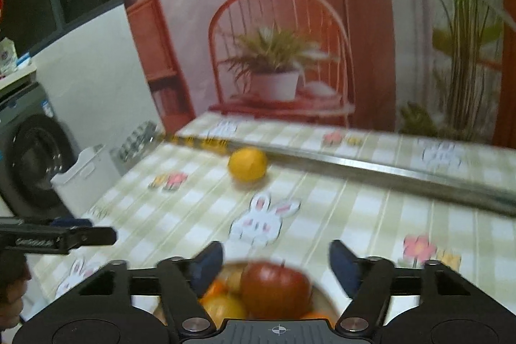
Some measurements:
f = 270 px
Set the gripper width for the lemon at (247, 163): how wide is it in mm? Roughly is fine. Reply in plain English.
The lemon at (247, 163) measures 61 mm across.
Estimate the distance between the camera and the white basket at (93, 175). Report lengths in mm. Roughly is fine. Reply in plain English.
From where the picture was taken, the white basket at (93, 175) is about 1063 mm away.
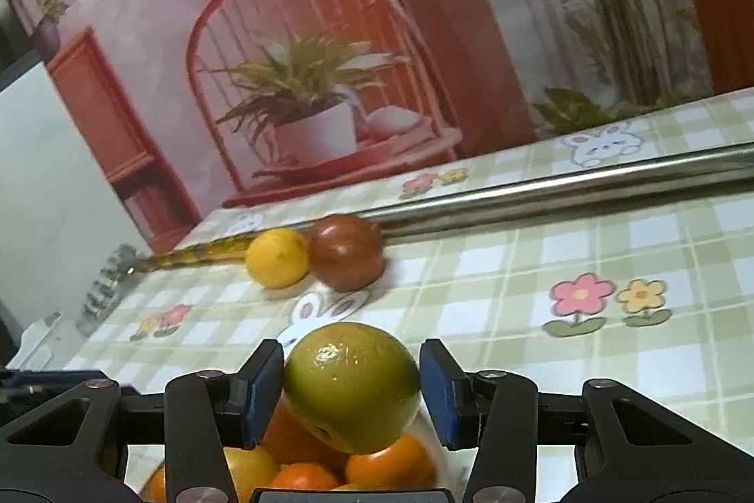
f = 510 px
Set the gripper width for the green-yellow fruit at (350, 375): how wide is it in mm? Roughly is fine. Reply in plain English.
The green-yellow fruit at (350, 375) measures 42 mm across.
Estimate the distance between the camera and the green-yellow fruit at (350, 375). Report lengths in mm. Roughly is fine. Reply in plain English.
From where the picture was taken, the green-yellow fruit at (350, 375) is about 140 mm away.
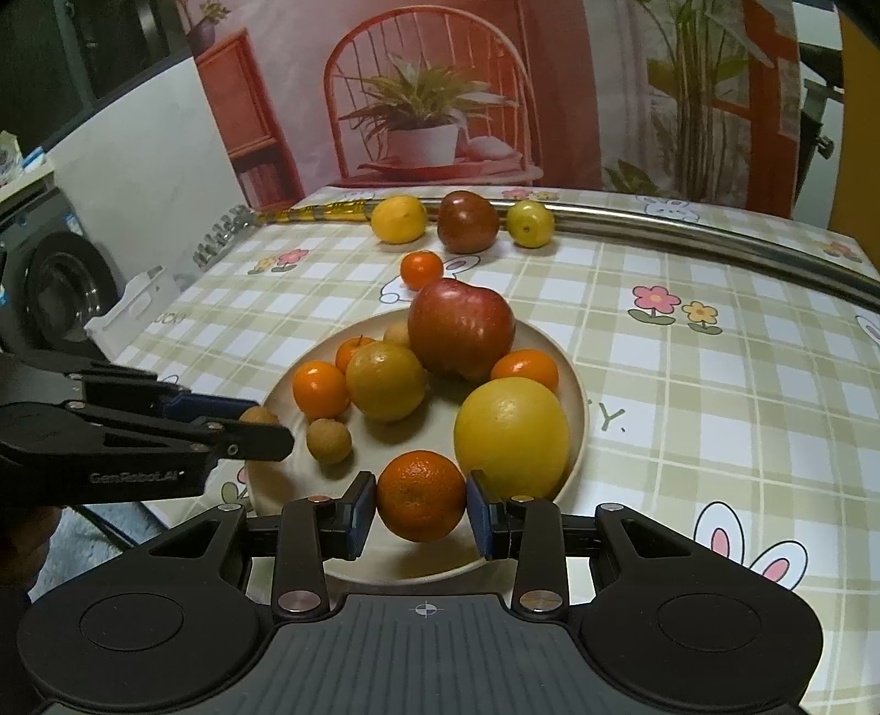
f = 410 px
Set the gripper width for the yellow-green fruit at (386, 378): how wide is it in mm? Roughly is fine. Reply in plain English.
The yellow-green fruit at (386, 378) measures 45 mm across.
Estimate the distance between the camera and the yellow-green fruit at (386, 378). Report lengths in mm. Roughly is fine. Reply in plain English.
From where the picture was taken, the yellow-green fruit at (386, 378) is about 228 mm away.
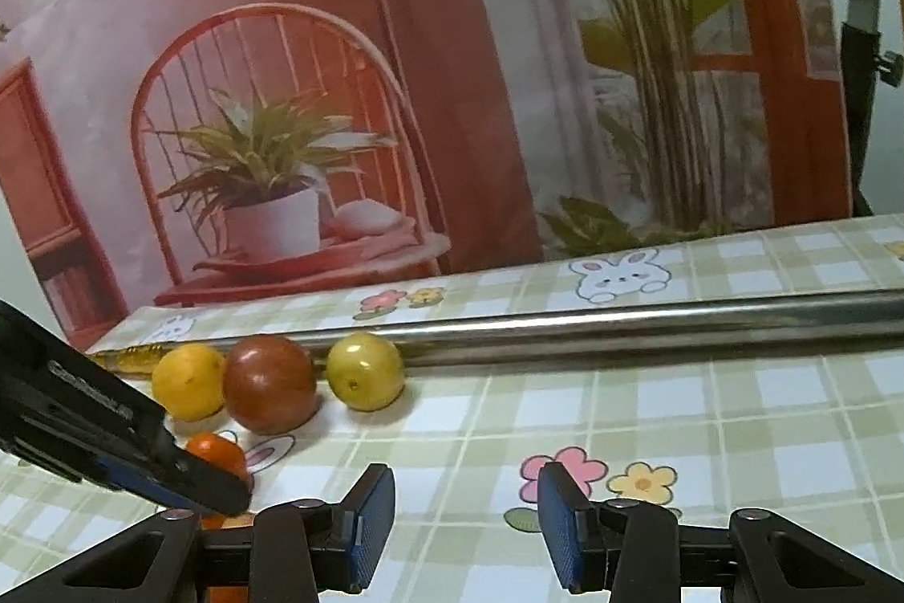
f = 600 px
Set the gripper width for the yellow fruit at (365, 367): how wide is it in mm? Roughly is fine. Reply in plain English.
The yellow fruit at (365, 367) measures 46 mm across.
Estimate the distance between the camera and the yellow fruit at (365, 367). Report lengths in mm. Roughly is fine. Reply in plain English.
From where the picture was taken, the yellow fruit at (365, 367) is about 348 mm away.
